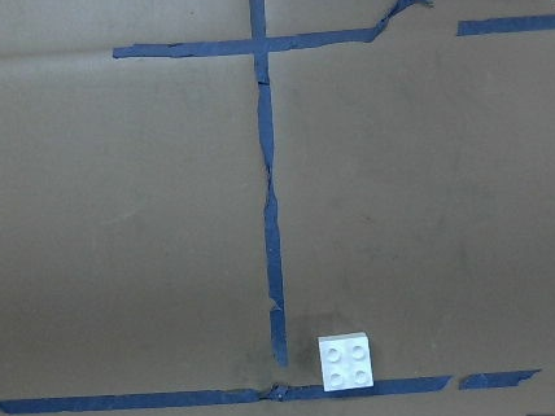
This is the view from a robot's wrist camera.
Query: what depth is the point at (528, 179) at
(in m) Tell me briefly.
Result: It's about 0.400 m away.
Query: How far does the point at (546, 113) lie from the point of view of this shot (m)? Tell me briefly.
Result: The point at (546, 113) sits about 0.401 m away.
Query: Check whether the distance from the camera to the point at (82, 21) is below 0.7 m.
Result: Yes.
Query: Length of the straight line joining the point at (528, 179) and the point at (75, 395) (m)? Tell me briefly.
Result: 0.343 m
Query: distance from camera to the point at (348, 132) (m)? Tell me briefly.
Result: Roughly 0.410 m.
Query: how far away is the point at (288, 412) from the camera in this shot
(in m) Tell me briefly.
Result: The camera is 0.407 m from the point at (288, 412).
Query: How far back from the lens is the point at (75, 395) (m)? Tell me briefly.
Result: Maybe 0.418 m.
